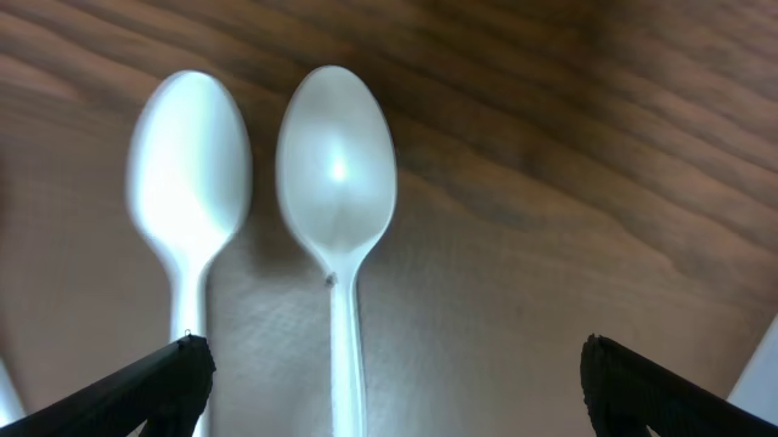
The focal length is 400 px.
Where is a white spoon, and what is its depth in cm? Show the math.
Pixel: (190, 153)
Edge pixels: (129, 206), (247, 206)
Size in pixels = 247 − 129 = 118 px
Real size ≈ 4.1 cm
Distance from the camera = focal length × real size ÷ size in pixels = 400 × 4.1 ÷ 118 = 13.9 cm
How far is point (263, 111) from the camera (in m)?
0.131
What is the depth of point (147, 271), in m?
0.139
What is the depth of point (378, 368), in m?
0.153
